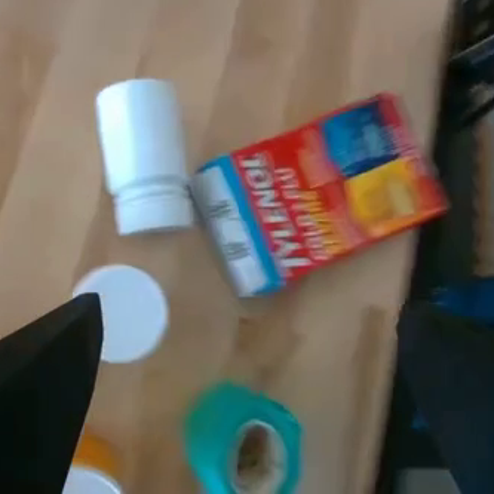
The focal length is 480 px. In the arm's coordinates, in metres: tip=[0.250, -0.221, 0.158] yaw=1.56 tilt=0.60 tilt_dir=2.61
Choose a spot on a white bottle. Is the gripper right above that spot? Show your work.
White bottle: pixel (143, 156)
Where the gripper would land: (174, 313)
Offset right in the image: about -0.007 m
Offset up in the image: about 0.068 m
Image right, in the arm's axes = (cos(yaw), sin(yaw)) = (cos(1.56), sin(1.56)) = (0.011, 1.000)
Image up, in the arm's axes = (-sin(yaw), cos(yaw)) = (-1.000, 0.011)
Move = offset right * image right + offset up * image up = -0.007 * (0.011, 1.000) + 0.068 * (-1.000, 0.011) = (-0.068, -0.006) m
New position = tip + move = (0.250, -0.221) + (-0.068, -0.006) = (0.182, -0.227) m
Distance to move = sqrt((-0.068)^2 + (-0.006)^2) = 0.068 m
Lined up (within 0.02 m)? 0.068 >= 0.02, so no
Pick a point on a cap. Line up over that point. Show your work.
Cap: pixel (123, 313)
Where the gripper would land: (174, 313)
Offset right in the image: about -0.018 m
Offset up in the image: about 0.000 m
Image right, in the arm's axes = (cos(yaw), sin(yaw)) = (cos(1.56), sin(1.56)) = (0.011, 1.000)
Image up, in the arm's axes = (-sin(yaw), cos(yaw)) = (-1.000, 0.011)
Move = offset right * image right + offset up * image up = -0.018 * (0.011, 1.000) + 0.000 * (-1.000, 0.011) = (0.000, -0.018) m
New position = tip + move = (0.250, -0.221) + (0.000, -0.018) = (0.250, -0.239) m
Distance to move = sqrt(0.000^2 + (-0.018)^2) = 0.018 m
Lined up before moving (within 0.02 m)? 0.018 < 0.02, so yes
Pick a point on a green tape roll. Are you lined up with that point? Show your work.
Green tape roll: pixel (242, 438)
Where the gripper would land: (174, 313)
Offset right in the image: about 0.033 m
Offset up in the image: about -0.051 m
Image right, in the arm's axes = (cos(yaw), sin(yaw)) = (cos(1.56), sin(1.56)) = (0.011, 1.000)
Image up, in the arm's axes = (-sin(yaw), cos(yaw)) = (-1.000, 0.011)
Move = offset right * image right + offset up * image up = 0.033 * (0.011, 1.000) + (-0.051) * (-1.000, 0.011) = (0.051, 0.032) m
New position = tip + move = (0.250, -0.221) + (0.051, 0.032) = (0.301, -0.189) m
Distance to move = sqrt(0.051^2 + 0.032^2) = 0.060 m
Lined up (within 0.02 m)? 0.060 >= 0.02, so no
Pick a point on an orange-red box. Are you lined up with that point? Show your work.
Orange-red box: pixel (322, 192)
Where the gripper would land: (174, 313)
Offset right in the image: about 0.087 m
Offset up in the image: about 0.061 m
Image right, in the arm's axes = (cos(yaw), sin(yaw)) = (cos(1.56), sin(1.56)) = (0.011, 1.000)
Image up, in the arm's axes = (-sin(yaw), cos(yaw)) = (-1.000, 0.011)
Move = offset right * image right + offset up * image up = 0.087 * (0.011, 1.000) + 0.061 * (-1.000, 0.011) = (-0.060, 0.088) m
New position = tip + move = (0.250, -0.221) + (-0.060, 0.088) = (0.190, -0.133) m
Distance to move = sqrt((-0.060)^2 + 0.088^2) = 0.107 m
Lined up (within 0.02 m)? 0.107 >= 0.02, so no
